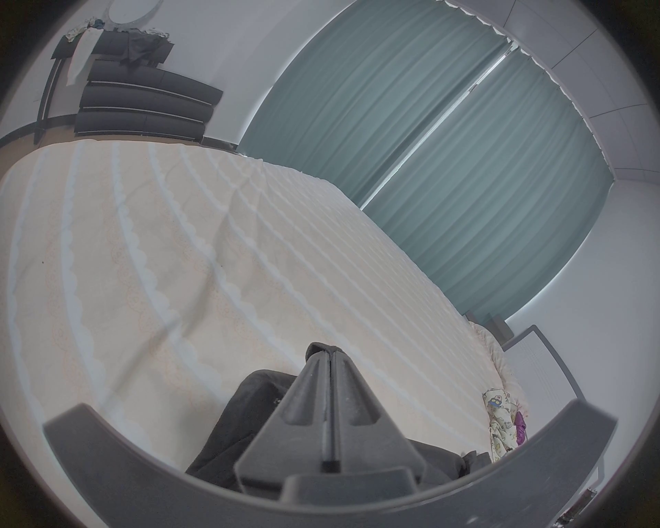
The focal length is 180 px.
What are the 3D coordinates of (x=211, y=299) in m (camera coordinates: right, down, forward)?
(-0.123, 0.037, 0.165)

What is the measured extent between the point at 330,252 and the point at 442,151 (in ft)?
4.594

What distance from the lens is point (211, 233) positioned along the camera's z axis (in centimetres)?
22.1

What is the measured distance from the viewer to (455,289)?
4.577ft

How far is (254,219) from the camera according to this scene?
31.4cm

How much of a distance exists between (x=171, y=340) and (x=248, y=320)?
0.080m

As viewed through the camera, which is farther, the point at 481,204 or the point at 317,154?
the point at 317,154

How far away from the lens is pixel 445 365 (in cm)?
39.4

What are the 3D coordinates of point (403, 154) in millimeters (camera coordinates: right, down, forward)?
(588, -868, 1213)

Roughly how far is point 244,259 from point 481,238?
5.532 ft

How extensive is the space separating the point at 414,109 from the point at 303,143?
3.307 feet

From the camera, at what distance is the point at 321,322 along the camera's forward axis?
24.7cm

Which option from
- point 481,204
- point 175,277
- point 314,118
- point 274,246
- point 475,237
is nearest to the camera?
point 175,277

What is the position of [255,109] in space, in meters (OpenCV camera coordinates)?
(-0.766, -1.624, 1.426)

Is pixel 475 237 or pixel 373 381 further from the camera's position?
pixel 475 237

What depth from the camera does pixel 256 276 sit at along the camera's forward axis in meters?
0.229

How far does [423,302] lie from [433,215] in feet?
3.128

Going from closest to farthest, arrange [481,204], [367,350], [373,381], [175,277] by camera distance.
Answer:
[175,277], [373,381], [367,350], [481,204]

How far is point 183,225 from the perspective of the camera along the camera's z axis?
19.7cm

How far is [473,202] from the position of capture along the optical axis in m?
1.130

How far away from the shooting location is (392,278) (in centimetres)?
58.5

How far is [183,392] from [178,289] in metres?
0.097

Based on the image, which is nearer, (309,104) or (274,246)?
(274,246)
